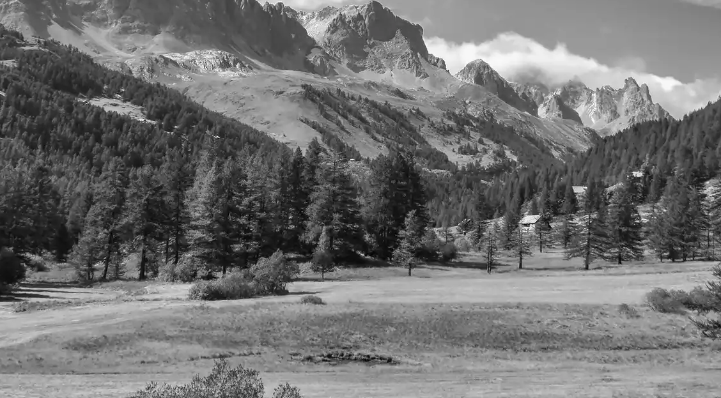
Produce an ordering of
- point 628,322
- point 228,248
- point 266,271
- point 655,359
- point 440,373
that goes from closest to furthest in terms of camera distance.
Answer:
point 440,373
point 655,359
point 628,322
point 266,271
point 228,248

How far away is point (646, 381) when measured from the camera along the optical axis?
2989cm

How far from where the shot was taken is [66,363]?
93.0 ft

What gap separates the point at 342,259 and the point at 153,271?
72.9ft

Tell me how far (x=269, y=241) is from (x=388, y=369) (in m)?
45.0

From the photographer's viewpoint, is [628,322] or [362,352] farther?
[628,322]

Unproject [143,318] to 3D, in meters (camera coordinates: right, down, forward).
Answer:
(-12.97, 7.11, 37.63)

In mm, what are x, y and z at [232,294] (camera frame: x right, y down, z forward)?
(-10000, 7398, 49324)

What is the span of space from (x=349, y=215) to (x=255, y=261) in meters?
12.3

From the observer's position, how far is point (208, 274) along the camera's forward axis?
214 feet

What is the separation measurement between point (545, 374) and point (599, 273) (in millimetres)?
50085

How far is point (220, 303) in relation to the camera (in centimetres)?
4390

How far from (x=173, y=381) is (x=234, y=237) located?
4531 cm

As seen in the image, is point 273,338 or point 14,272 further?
point 14,272

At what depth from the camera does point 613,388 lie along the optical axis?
91.9ft

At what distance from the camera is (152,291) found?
55964mm

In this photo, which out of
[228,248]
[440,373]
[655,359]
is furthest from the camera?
[228,248]

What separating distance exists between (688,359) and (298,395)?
28.9 m

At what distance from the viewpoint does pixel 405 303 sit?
46.7m

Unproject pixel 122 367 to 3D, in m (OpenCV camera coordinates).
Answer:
(-10.80, 7.62, 28.62)

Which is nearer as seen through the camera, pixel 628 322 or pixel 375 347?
pixel 375 347

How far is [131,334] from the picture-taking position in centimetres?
3368

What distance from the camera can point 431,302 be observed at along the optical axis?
48.0m
